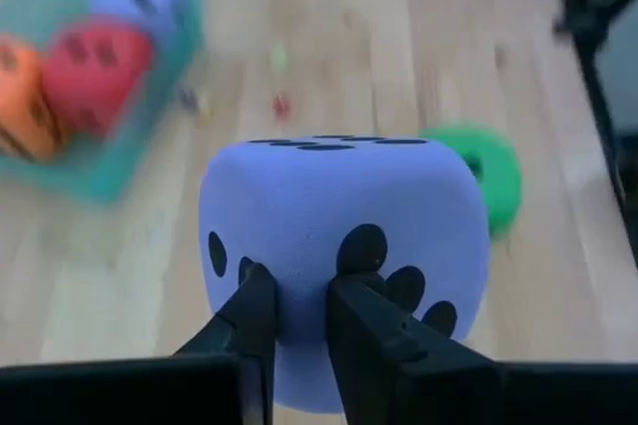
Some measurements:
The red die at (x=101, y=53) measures 7 centimetres across.
